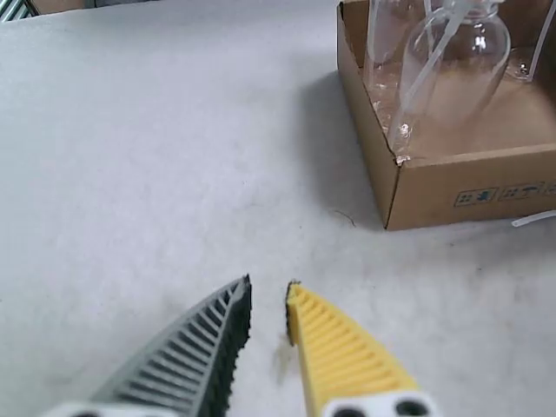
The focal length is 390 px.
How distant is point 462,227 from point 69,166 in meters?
0.236

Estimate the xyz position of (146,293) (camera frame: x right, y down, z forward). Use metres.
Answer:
(-0.066, 0.042, 0.195)

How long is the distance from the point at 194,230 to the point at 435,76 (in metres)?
0.140

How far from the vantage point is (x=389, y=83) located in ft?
0.845

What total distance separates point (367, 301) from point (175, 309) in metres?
0.091

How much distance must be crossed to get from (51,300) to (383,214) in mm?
173

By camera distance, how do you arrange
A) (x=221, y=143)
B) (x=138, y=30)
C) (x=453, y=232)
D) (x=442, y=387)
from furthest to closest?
(x=138, y=30), (x=221, y=143), (x=453, y=232), (x=442, y=387)

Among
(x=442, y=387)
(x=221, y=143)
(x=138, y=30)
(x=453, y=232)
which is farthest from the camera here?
(x=138, y=30)

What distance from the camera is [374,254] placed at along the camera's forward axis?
0.196 m

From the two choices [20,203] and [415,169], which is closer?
[415,169]

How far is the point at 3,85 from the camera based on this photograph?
311 mm

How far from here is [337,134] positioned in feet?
0.815

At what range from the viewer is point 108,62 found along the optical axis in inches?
12.52

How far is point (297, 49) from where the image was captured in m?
0.307

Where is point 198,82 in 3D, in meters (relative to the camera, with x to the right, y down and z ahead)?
(-0.060, -0.095, 0.294)

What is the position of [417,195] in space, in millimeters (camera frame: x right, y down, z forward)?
(64, -6, 182)

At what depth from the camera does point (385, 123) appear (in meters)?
0.237

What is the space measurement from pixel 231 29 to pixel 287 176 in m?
0.174

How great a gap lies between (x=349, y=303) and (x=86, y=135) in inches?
8.18

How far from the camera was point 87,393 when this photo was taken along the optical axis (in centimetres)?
16.9

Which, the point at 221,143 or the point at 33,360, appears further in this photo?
the point at 221,143

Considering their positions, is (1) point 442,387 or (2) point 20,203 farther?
(2) point 20,203

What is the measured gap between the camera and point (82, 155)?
0.843 ft
